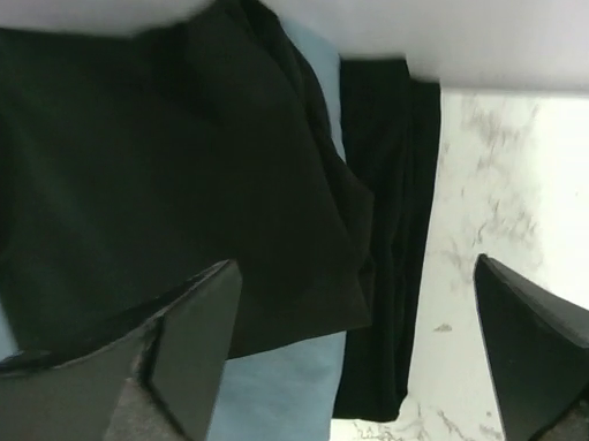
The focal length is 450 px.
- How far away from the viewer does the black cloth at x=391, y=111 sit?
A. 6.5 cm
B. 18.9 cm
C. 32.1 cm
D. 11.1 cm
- C
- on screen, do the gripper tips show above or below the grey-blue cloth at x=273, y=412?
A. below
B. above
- B
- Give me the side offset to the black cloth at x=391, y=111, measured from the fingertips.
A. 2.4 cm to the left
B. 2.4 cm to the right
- B
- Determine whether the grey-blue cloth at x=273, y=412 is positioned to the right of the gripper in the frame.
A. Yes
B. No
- B
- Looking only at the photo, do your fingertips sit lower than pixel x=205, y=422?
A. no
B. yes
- A
